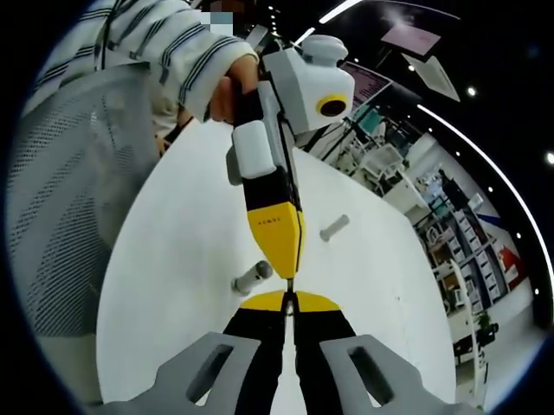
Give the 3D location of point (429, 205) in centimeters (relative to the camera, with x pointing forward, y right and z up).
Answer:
(293.9, 297.1, 13.8)

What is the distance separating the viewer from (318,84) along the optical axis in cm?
10.8

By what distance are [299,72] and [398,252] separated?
0.65 meters

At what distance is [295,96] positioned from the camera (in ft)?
0.38

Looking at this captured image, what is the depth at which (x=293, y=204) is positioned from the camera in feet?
0.35

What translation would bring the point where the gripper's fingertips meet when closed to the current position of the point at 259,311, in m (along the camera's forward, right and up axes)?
(-0.044, -0.017, 0.012)

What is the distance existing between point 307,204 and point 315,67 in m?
0.31

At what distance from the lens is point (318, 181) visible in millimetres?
512

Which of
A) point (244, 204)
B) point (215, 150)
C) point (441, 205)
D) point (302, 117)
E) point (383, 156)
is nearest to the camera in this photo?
point (302, 117)

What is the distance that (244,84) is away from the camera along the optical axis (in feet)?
0.36

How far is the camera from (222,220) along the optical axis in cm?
25.6

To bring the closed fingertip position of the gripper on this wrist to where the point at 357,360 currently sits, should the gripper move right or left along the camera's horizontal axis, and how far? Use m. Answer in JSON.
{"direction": "right", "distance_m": 0.022}

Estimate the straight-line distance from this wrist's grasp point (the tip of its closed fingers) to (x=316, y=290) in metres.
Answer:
0.16

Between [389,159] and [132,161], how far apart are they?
260.1 centimetres

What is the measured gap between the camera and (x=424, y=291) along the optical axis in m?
0.52

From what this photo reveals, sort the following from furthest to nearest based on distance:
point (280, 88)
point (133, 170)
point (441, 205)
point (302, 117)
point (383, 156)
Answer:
point (441, 205), point (383, 156), point (133, 170), point (302, 117), point (280, 88)

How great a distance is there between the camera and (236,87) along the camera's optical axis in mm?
119

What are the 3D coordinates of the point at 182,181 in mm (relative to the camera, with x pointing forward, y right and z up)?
(252, -162, 48)

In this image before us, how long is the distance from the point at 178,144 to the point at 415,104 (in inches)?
77.02

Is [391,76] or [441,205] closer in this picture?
[441,205]

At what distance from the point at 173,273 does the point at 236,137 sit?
0.541 ft

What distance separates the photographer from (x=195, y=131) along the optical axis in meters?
0.34

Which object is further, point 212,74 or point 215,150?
point 215,150

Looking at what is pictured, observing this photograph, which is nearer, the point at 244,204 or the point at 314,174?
the point at 244,204

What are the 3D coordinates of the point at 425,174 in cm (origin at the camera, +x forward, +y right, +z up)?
(428.3, 421.0, 114.2)

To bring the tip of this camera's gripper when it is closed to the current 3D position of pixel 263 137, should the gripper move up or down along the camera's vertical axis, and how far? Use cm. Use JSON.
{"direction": "up", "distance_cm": 10.4}

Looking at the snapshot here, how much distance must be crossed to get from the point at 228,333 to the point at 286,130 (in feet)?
0.51
